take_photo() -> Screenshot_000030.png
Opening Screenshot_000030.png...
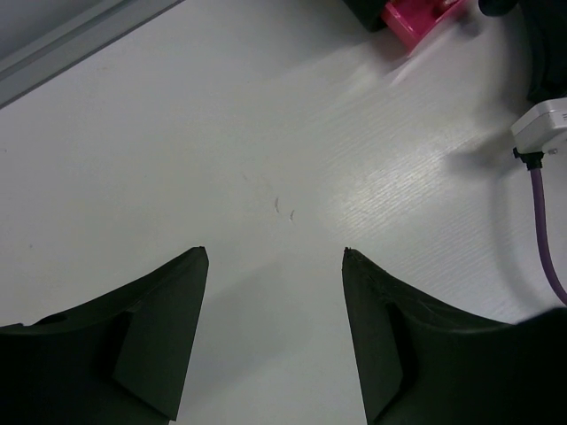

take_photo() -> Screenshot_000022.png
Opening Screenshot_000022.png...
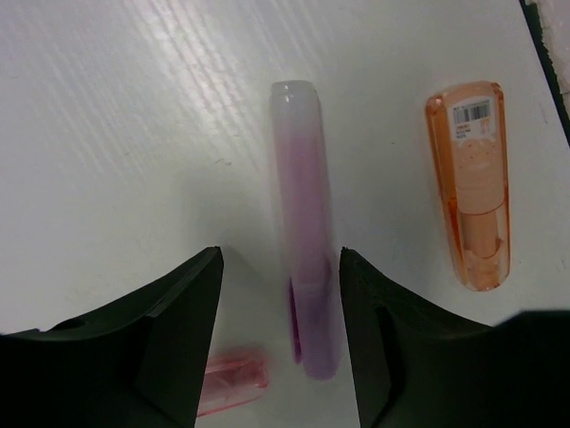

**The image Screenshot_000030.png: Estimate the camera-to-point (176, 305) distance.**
Around 113 mm.

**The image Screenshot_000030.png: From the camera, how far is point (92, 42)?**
Its depth is about 332 mm.

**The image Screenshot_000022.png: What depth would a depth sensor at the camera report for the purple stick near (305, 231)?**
That's 147 mm.

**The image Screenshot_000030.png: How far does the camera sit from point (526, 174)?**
I'd estimate 312 mm.

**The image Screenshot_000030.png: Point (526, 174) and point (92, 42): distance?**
Straight line: 426 mm.

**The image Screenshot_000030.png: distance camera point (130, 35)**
The camera is 328 mm from point (130, 35).

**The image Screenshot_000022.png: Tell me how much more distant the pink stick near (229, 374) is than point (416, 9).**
About 31 mm.

